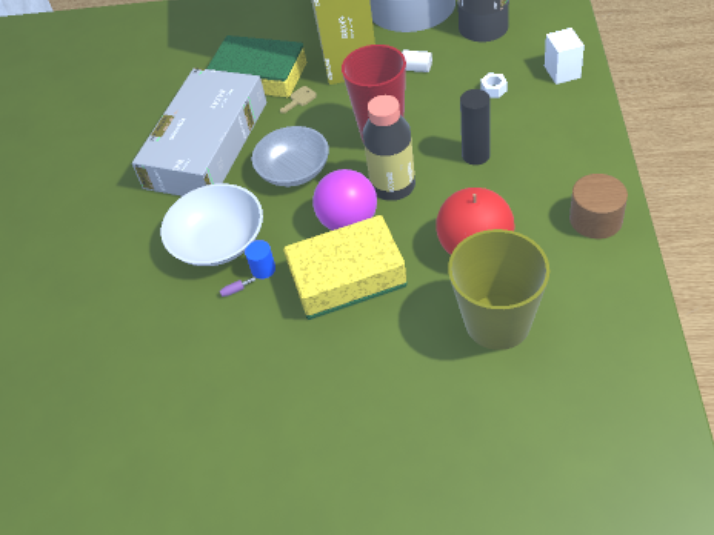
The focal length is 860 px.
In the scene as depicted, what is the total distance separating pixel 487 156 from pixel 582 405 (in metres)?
0.29

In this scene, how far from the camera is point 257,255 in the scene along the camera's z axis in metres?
0.82

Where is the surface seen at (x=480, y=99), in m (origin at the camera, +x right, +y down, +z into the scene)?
(0.123, -0.167, 0.842)

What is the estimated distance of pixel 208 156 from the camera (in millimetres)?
892

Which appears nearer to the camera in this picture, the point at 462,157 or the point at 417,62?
the point at 462,157

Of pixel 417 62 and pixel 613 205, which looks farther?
pixel 417 62

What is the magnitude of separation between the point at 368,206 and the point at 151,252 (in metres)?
0.23

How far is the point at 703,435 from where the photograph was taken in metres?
0.70

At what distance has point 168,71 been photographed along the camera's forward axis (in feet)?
3.46

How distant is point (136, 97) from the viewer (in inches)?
40.57

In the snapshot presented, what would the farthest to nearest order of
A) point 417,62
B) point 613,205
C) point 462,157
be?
1. point 417,62
2. point 462,157
3. point 613,205

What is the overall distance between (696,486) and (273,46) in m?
0.65

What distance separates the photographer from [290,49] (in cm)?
100.1

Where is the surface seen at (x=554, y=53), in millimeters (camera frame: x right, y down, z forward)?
(217, -236, 934)

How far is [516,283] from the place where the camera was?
0.77 metres

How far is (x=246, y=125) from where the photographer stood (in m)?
0.96

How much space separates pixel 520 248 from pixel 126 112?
0.53 meters

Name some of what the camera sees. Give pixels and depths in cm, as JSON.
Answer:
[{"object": "sponge", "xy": [262, 62], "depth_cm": 99.3}, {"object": "cup", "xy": [374, 71], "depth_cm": 90.1}, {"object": "bottle", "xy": [388, 149], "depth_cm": 82.3}, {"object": "bowl", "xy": [211, 225], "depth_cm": 88.5}]
